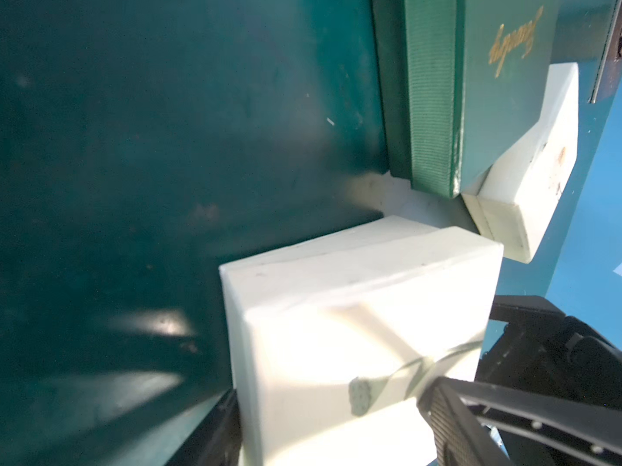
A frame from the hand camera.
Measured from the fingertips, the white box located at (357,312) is 3 centimetres away.
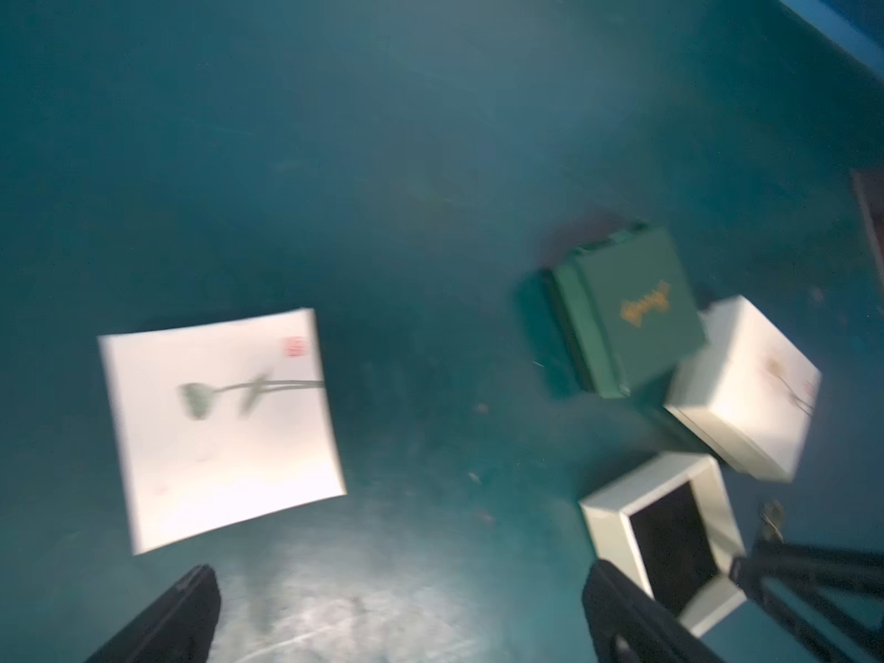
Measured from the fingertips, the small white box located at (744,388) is 28 centimetres away.
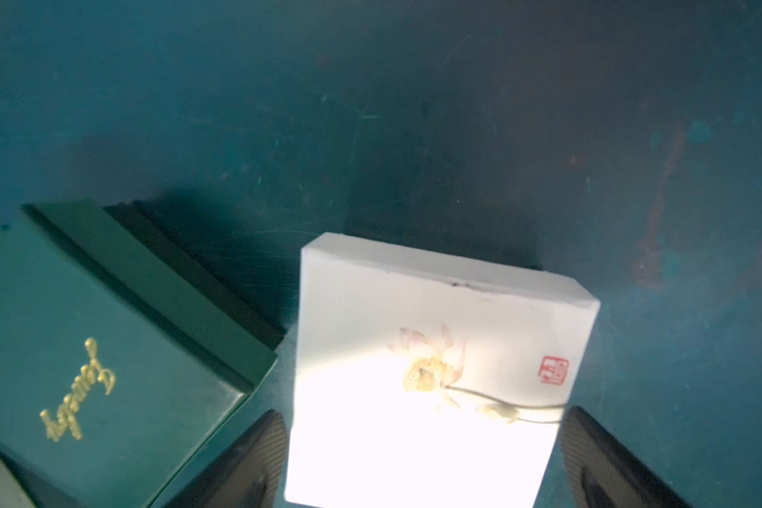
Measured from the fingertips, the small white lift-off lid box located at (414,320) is 4 centimetres away.
